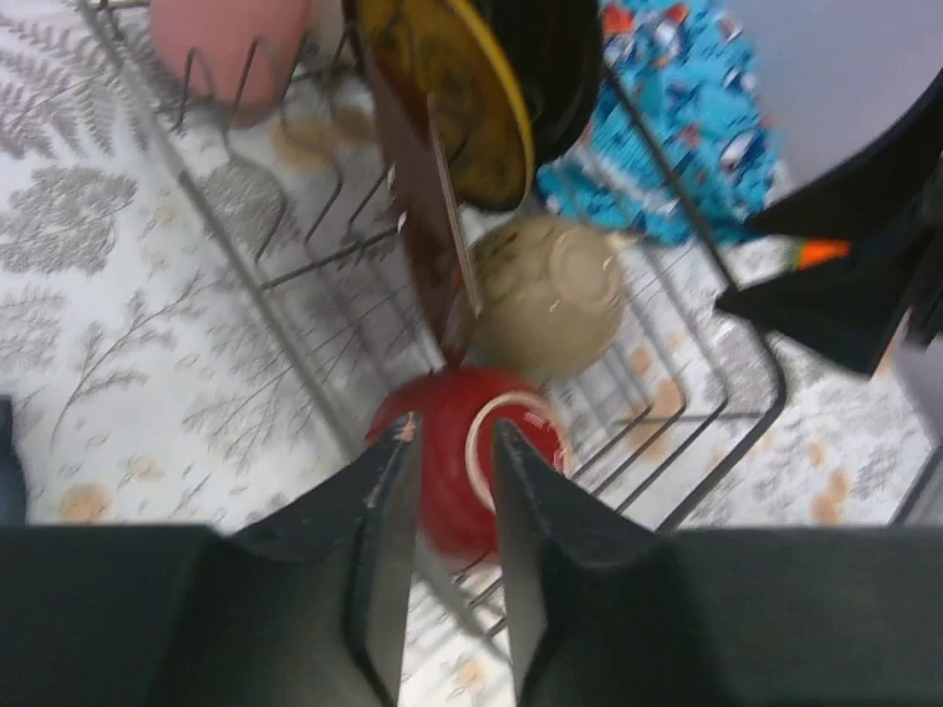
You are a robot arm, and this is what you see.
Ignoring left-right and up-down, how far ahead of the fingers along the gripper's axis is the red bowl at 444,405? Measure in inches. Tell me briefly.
Something like 3.0 inches.
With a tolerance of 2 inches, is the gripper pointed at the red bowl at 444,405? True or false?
false
